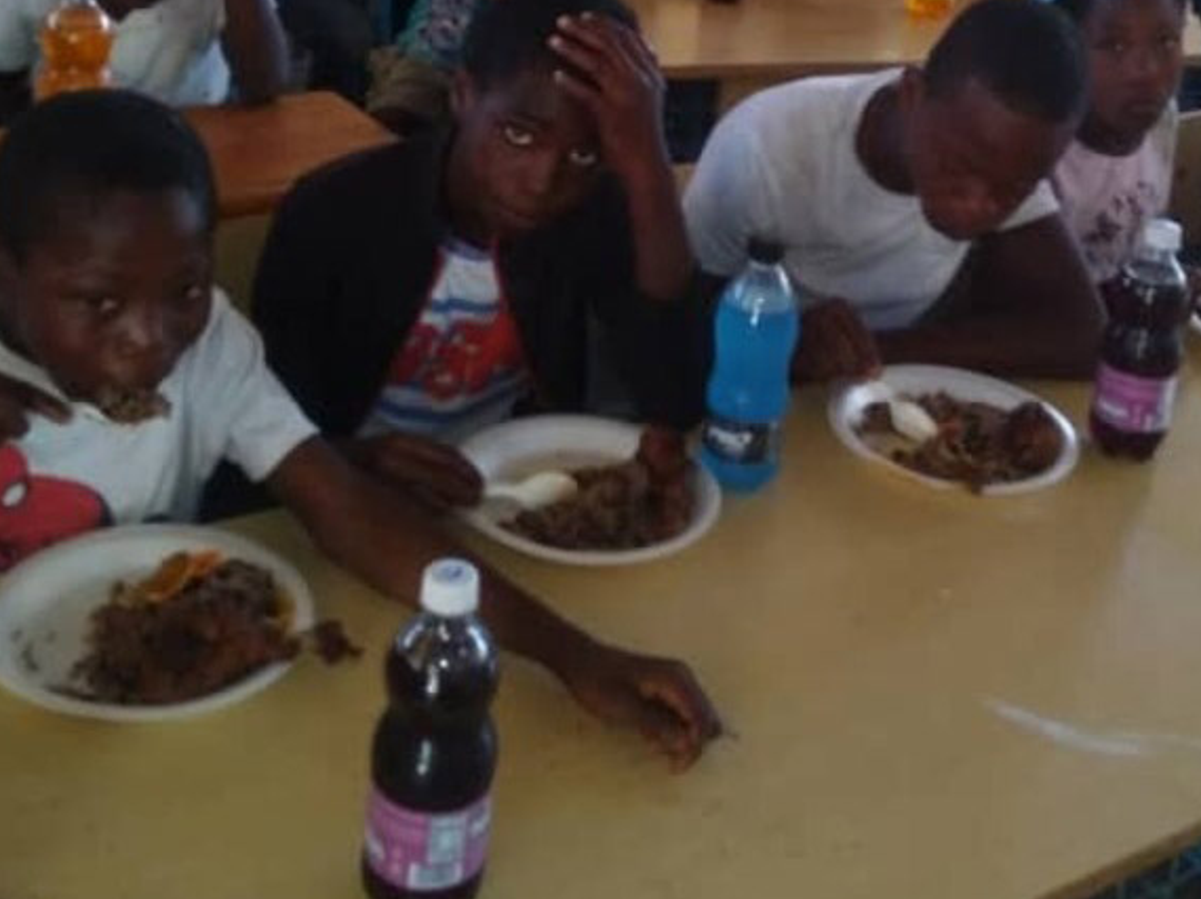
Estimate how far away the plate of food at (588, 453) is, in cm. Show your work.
Edges: (466, 515), (720, 513)
True span: about 24.4 cm
Span in the image = sqrt((720 - 466)^2 + (515 - 513)^2) = 254 px
Focal length: about 1920 px
Distance from the camera = focal length * true span / span in the image = 1920 * 24.4 / 254 = 184.4 cm
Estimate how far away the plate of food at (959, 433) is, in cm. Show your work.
Edges: (832, 398), (1077, 463)
True span: about 26.9 cm
Span in the image = sqrt((1077 - 832)^2 + (463 - 398)^2) = 253 px
Distance from the camera = focal length * true span / span in the image = 1920 * 26.9 / 253 = 204.1 cm
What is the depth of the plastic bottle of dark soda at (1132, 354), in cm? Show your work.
Edges: (1158, 219), (1126, 459)
True span: about 25.6 cm
Span in the image = sqrt((1158 - 1126)^2 + (459 - 219)^2) = 242 px
Distance from the camera = focal length * true span / span in the image = 1920 * 25.6 / 242 = 203.1 cm
